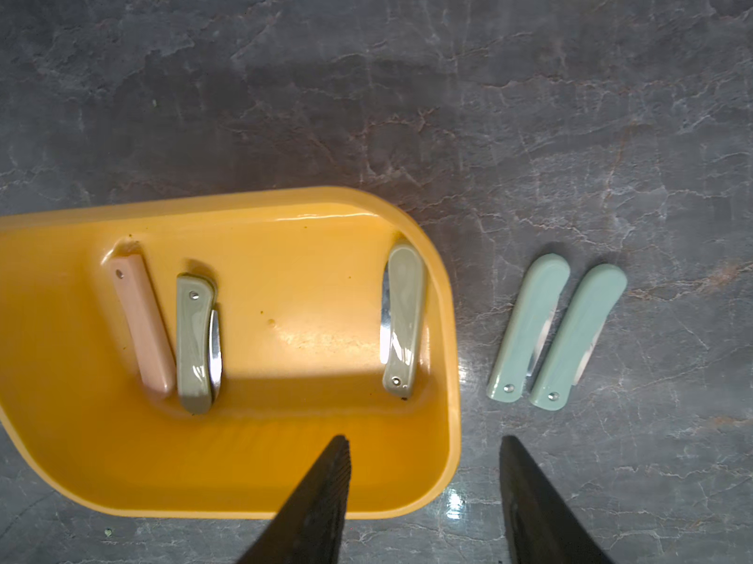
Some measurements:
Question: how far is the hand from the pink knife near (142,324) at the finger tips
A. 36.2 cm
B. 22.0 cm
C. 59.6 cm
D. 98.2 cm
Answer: B

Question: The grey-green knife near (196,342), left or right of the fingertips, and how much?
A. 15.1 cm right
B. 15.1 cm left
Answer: B

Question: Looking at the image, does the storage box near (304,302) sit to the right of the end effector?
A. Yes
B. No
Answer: B

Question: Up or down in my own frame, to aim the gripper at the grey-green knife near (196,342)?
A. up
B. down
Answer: B

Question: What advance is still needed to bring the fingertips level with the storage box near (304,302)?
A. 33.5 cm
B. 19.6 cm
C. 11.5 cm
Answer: C

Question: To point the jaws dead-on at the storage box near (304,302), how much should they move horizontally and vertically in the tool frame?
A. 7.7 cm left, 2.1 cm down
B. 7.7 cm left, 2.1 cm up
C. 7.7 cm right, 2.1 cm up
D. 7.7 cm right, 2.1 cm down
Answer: A

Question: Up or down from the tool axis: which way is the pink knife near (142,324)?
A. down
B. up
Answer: A

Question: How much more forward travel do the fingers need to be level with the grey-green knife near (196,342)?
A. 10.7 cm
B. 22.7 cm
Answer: A

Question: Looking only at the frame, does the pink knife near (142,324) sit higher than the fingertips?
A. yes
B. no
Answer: A

